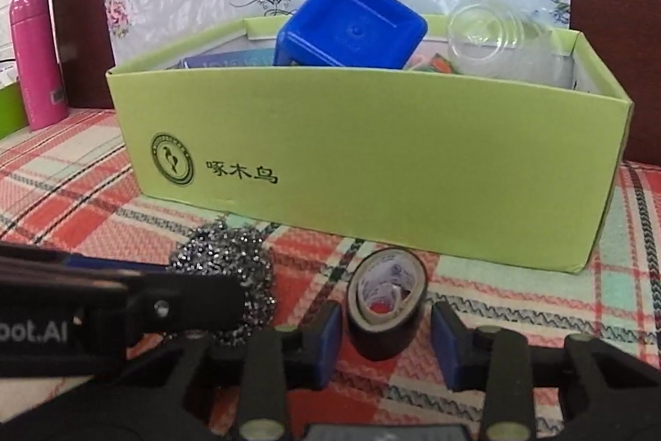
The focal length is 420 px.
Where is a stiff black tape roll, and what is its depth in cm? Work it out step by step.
Location: (388, 289)
Edge pixels: (376, 360), (392, 248)
Span in the image = √((392 - 376)² + (360 - 248)²) = 113 px
Actual span ≈ 4.1 cm
Depth = focal length × actual span / span in the image = 420 × 4.1 / 113 = 15.2 cm
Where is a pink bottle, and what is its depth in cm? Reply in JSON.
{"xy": [49, 111], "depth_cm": 42.2}
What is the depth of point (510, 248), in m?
0.19
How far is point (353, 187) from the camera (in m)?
0.19
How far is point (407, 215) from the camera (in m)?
0.19
